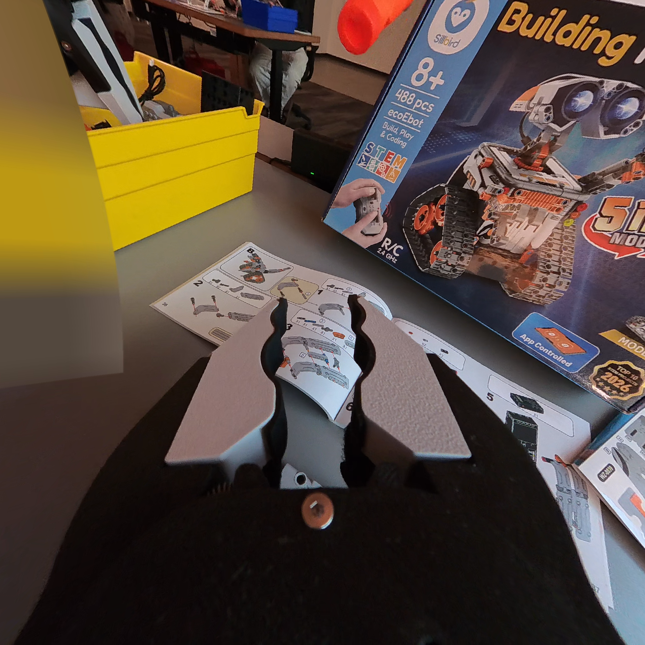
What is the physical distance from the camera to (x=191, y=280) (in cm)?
25.6

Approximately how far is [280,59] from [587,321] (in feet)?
7.97

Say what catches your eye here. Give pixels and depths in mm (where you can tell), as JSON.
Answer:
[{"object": "printed toy box", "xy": [506, 174], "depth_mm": 221}, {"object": "orange cylinder", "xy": [370, 20]}, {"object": "bin", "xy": [174, 174], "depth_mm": 265}, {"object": "leaflet", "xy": [621, 471], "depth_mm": 198}, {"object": "grey table", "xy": [279, 216], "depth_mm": 353}, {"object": "open instruction booklet", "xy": [244, 279], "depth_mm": 268}]

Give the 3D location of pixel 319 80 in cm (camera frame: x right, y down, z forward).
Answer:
(-4.1, -392.2, 439.1)

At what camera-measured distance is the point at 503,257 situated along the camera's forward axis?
0.751ft

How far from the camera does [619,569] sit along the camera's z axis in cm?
16.4

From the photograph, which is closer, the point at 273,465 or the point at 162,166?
the point at 273,465

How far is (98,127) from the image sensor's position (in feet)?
1.05

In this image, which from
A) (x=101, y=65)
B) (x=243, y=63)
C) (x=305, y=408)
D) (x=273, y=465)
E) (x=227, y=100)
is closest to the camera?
(x=273, y=465)

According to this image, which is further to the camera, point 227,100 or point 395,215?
point 227,100

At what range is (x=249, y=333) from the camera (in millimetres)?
105

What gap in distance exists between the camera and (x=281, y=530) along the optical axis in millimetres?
48

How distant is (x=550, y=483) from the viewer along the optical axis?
190 mm

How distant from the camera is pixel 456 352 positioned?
250 mm

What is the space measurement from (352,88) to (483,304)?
18.544 ft

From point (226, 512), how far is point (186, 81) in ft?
1.54

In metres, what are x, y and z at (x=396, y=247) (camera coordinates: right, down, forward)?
(0.075, -0.076, 0.272)

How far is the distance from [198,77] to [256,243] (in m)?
0.22
